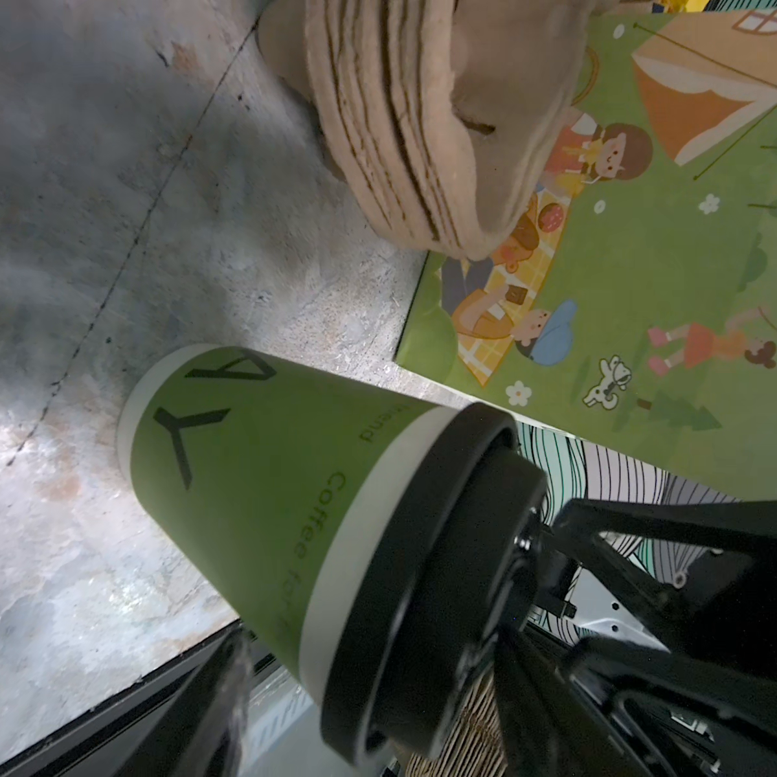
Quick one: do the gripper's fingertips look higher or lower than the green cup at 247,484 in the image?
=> lower
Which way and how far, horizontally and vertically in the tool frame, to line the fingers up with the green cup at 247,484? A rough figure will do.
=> 3 cm left / 2 cm up
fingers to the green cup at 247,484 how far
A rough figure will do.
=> 5 cm
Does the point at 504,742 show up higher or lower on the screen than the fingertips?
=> lower
